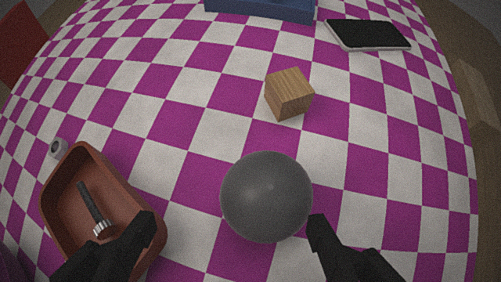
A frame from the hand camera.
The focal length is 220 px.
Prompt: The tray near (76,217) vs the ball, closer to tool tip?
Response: The ball.

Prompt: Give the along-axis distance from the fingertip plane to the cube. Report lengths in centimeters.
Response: Approximately 9.2 cm.

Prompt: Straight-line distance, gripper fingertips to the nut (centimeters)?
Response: Approximately 22.6 cm.

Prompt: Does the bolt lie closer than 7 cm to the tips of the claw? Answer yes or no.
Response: No.

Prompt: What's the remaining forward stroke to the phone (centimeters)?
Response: Approximately 20.5 cm.

